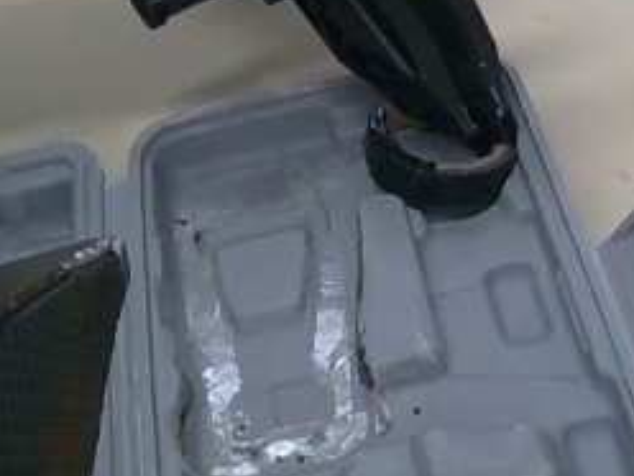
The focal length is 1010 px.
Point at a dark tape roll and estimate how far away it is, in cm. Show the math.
Location: (443, 188)
Edge pixels: (366, 148), (501, 188)
Apparent size = sqrt((501 - 366)^2 + (188 - 148)^2) = 141 px
True size: about 4.0 cm
Distance from the camera = focal length * true size / apparent size = 1010 * 4.0 / 141 = 28.7 cm
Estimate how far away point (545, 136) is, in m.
0.287
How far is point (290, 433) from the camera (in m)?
0.252
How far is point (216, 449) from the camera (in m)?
0.252
